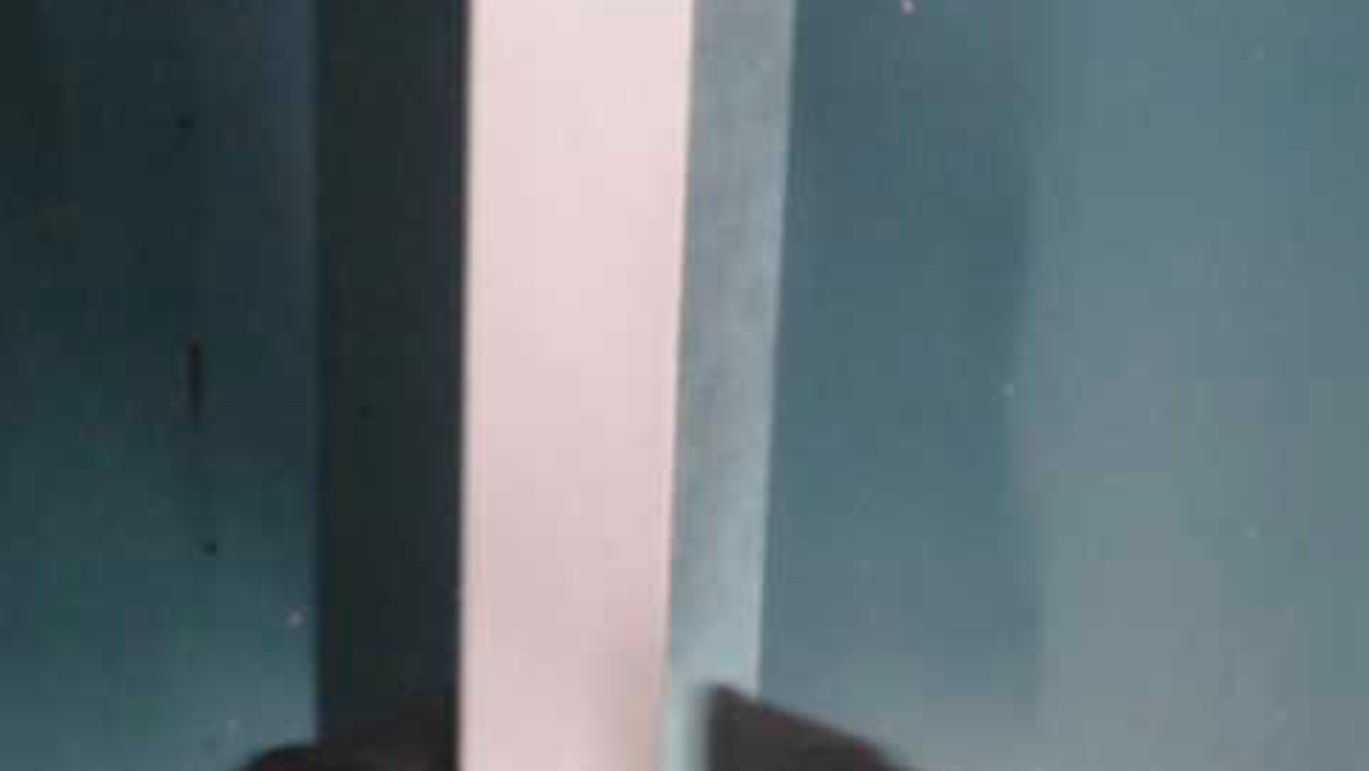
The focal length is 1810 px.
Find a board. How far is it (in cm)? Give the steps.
Pixel: (570, 539)
Endpoints: (462, 609), (667, 616)
Size in the image = sqrt((667 - 462)**2 + (616 - 609)**2) = 205 px
Actual size ~ 1.5 cm
Depth = focal length * actual size / size in the image = 1810 * 1.5 / 205 = 13.2 cm
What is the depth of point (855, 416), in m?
0.172
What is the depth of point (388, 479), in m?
0.170
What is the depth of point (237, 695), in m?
0.175
